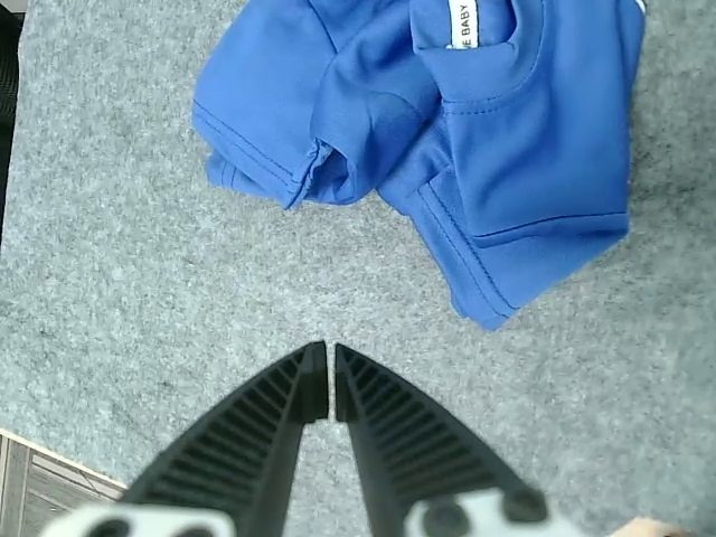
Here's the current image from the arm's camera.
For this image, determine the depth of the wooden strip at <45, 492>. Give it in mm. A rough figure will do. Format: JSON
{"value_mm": 1226}
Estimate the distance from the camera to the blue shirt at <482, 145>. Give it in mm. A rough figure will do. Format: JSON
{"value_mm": 201}
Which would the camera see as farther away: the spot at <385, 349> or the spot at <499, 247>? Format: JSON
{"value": "spot at <385, 349>"}
